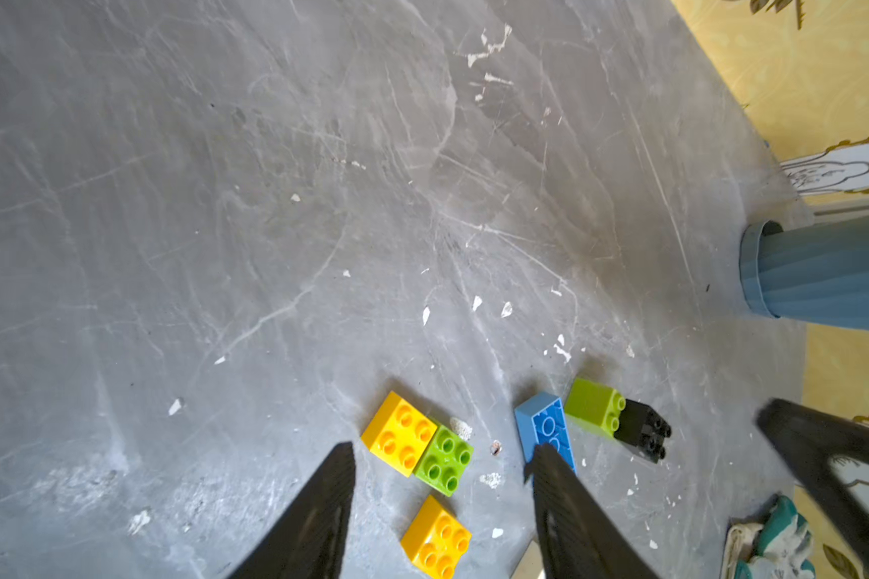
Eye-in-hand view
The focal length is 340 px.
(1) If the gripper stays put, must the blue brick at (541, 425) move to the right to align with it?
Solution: No
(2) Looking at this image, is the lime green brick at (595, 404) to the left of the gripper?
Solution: No
